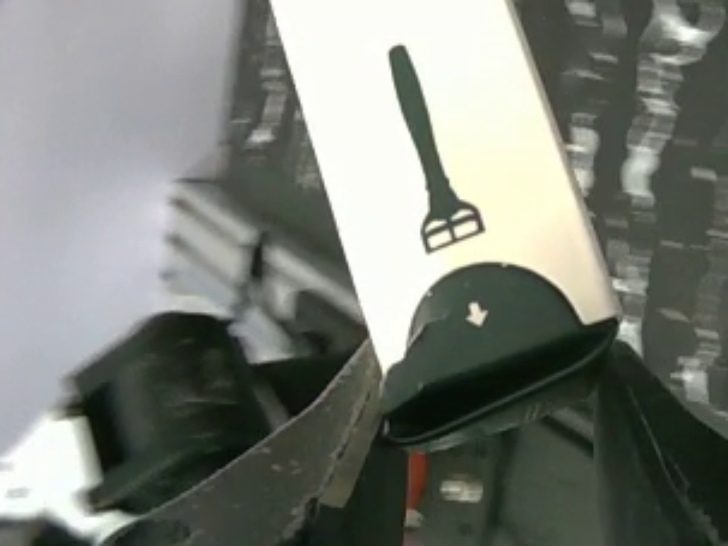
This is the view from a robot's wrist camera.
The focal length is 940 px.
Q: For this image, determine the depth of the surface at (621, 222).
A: 36.6 centimetres
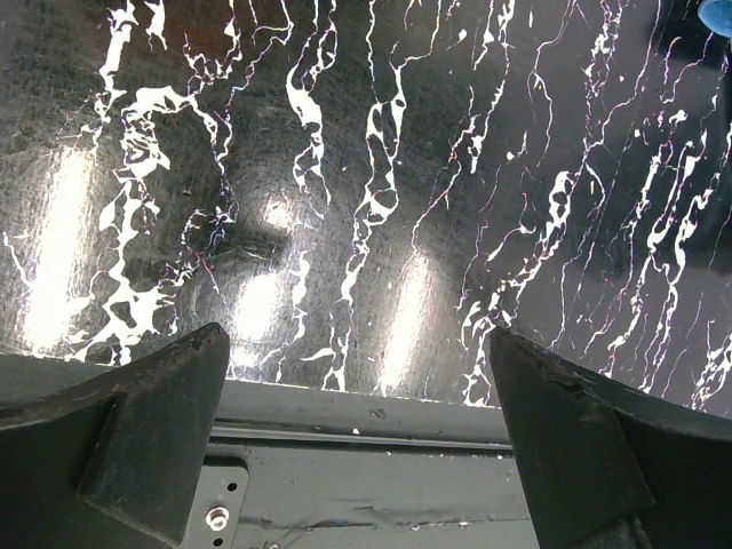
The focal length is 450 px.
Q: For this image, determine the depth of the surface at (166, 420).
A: 10.1 centimetres
